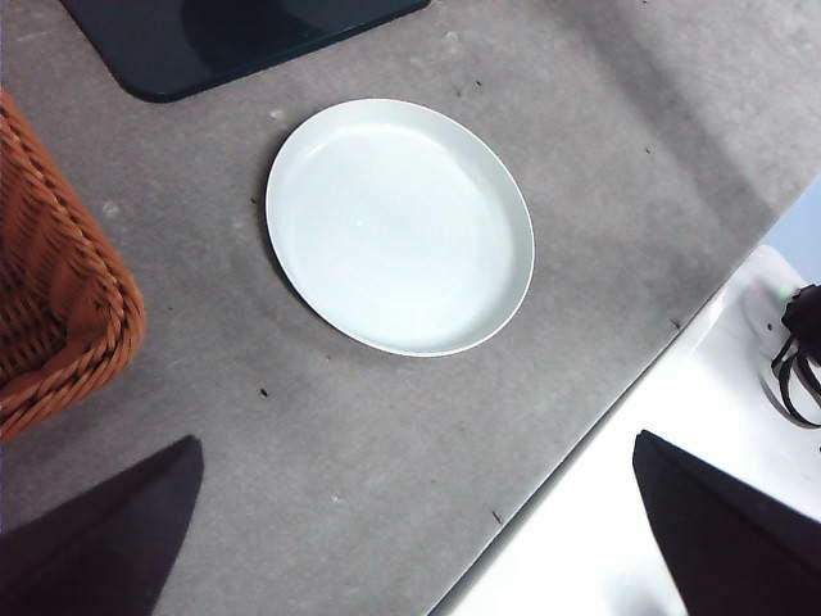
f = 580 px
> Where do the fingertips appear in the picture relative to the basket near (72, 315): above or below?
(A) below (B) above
A
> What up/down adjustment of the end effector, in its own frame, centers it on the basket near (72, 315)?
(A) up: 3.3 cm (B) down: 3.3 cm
B
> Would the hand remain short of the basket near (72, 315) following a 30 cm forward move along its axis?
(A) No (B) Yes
A
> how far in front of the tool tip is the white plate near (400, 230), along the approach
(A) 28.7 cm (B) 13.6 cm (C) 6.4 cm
A
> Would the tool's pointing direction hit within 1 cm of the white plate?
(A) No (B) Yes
A
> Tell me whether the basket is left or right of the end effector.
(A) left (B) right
A
